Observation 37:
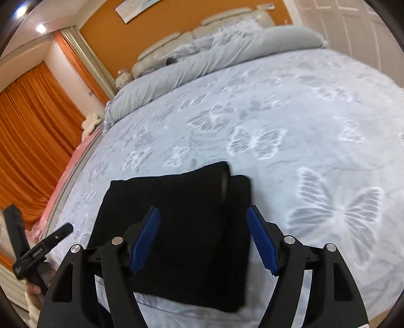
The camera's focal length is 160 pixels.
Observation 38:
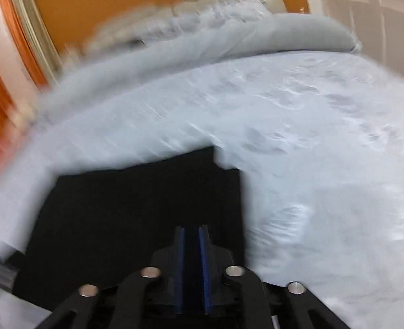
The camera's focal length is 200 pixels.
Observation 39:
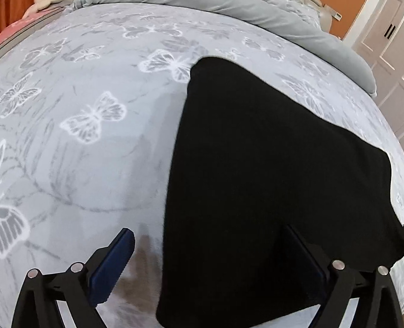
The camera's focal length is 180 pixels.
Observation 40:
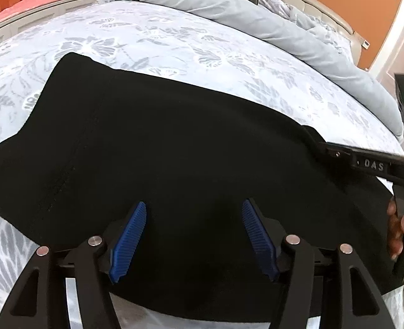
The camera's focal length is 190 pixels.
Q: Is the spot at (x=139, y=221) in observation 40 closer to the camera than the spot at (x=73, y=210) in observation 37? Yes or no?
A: yes
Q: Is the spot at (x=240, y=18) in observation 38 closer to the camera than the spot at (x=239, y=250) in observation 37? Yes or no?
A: no
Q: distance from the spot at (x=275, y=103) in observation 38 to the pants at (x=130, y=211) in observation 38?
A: 12.2 inches
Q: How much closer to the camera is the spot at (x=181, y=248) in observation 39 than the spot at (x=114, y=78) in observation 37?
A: 71.4 inches
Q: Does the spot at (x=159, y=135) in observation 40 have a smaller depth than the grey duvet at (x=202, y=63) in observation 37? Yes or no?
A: yes
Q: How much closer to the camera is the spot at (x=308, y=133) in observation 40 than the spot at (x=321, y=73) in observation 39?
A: 10.6 inches
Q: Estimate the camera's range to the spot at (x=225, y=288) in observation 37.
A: 5.1 inches
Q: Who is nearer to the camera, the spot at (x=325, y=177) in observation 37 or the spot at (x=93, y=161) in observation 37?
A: the spot at (x=325, y=177) in observation 37
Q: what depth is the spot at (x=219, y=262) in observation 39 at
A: 3.9 inches
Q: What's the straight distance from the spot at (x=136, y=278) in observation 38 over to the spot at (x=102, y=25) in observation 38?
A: 90.2 inches
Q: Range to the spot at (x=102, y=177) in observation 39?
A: 5.4 inches
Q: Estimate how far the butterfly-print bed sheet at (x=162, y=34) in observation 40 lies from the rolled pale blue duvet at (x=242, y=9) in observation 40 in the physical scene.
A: 20.8 inches
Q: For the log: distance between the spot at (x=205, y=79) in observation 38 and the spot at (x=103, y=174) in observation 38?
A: 16.0 inches
